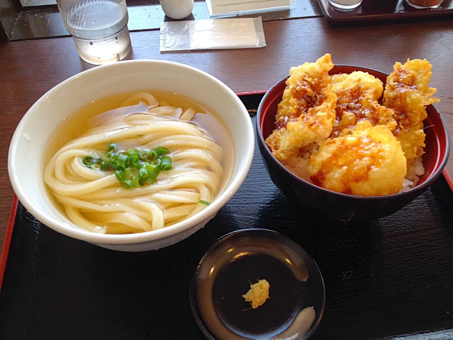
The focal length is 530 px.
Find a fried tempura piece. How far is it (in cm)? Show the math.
Location: (409, 103)
Opposite edges: (409, 60), (409, 165)
Apparent size = 165 - 60 = 105 px
Physical size ~ 8.8 cm
Depth = focal length * physical size / apparent size = 530 * 8.8 / 105 = 44.4 cm
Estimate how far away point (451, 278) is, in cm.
43.2
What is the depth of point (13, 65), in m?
0.65
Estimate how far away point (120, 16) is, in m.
0.65
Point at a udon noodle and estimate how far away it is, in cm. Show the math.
Location: (145, 200)
Opposite edges: (51, 191), (221, 148)
Apparent size = sqrt((221 - 51)**2 + (191 - 148)**2) = 175 px
Physical size ~ 14.9 cm
Depth = focal length * physical size / apparent size = 530 * 14.9 / 175 = 45.1 cm
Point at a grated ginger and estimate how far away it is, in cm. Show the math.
Location: (257, 293)
Opposite edges: (251, 307), (266, 281)
Apparent size = sqrt((266 - 251)**2 + (307 - 281)**2) = 30 px
Physical size ~ 2.3 cm
Depth = focal length * physical size / apparent size = 530 * 2.3 / 30 = 40.6 cm
